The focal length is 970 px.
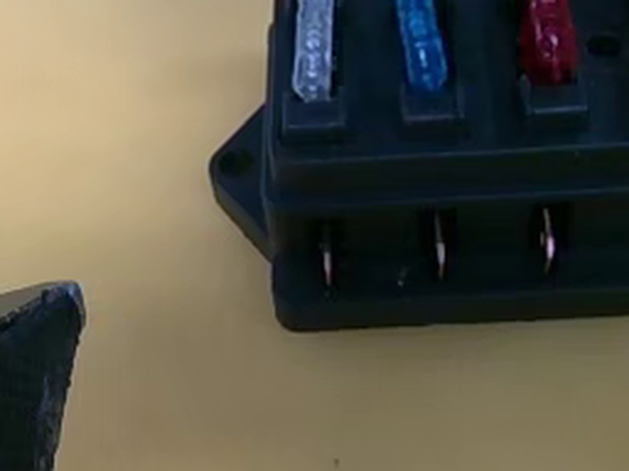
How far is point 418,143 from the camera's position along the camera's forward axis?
126 millimetres

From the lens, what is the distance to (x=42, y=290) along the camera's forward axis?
9.4 cm

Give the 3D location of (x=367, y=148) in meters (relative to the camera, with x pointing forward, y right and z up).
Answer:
(0.126, 0.007, 0.011)

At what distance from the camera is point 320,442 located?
0.435ft

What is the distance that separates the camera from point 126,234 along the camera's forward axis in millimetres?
154

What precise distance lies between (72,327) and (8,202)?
0.07m

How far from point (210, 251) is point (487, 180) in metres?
0.05

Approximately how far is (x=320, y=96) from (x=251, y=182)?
2.8cm

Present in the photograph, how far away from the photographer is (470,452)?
0.428ft

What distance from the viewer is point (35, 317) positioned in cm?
8.9

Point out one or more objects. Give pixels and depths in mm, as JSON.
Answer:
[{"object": "small fuses", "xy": [549, 23], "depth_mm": 129}]

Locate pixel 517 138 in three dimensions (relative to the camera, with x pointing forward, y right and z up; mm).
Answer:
(126, 26, 13)

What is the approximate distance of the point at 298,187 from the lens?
0.13m

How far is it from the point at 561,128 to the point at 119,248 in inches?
2.76

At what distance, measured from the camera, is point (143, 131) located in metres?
0.16
